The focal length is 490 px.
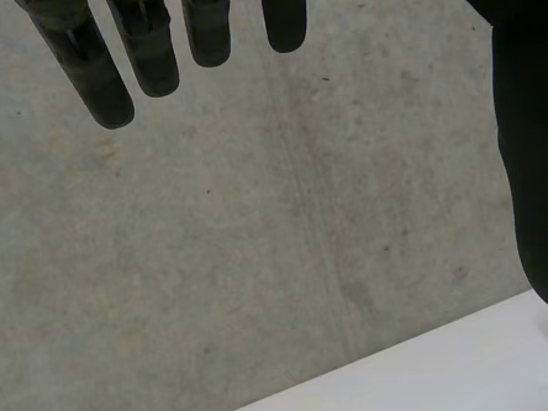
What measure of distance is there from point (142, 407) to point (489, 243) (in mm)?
595

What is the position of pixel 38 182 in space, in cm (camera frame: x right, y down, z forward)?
(-30.4, -3.0, 64.6)

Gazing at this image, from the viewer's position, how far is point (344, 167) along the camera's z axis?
28.70 inches

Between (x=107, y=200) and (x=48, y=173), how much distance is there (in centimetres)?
8.0

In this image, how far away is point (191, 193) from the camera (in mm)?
685

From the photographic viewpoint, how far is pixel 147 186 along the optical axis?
0.673 meters

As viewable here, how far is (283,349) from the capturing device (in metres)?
0.714

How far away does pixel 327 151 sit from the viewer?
0.723 meters

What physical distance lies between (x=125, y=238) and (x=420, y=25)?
0.542 m

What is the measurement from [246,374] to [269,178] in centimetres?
29.0

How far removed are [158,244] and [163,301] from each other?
8.0 centimetres

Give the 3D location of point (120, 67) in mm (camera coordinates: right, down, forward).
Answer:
(-202, -182, 662)

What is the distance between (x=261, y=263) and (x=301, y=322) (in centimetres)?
11.0

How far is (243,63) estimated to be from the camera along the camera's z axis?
69.7 cm

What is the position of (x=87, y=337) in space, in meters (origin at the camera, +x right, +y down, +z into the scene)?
(-0.253, 0.180, 0.660)

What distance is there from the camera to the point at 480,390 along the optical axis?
1.774ft

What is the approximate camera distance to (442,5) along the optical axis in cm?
75.6

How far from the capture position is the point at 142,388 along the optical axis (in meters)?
0.675
